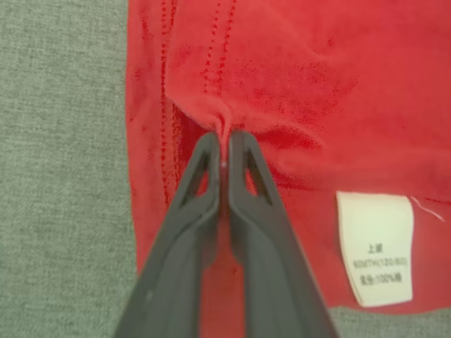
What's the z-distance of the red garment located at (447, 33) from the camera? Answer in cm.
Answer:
The distance between the lens and the red garment located at (447, 33) is 14.9 centimeters.
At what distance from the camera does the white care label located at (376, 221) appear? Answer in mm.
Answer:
In this image, the depth of the white care label located at (376, 221) is roughly 134 millimeters.
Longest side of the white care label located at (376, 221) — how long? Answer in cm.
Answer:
The object referred to as the white care label located at (376, 221) is roughly 3.6 centimeters long.
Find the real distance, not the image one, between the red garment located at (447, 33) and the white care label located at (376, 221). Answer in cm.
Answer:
The red garment located at (447, 33) and the white care label located at (376, 221) sit about 7.7 centimeters from each other.
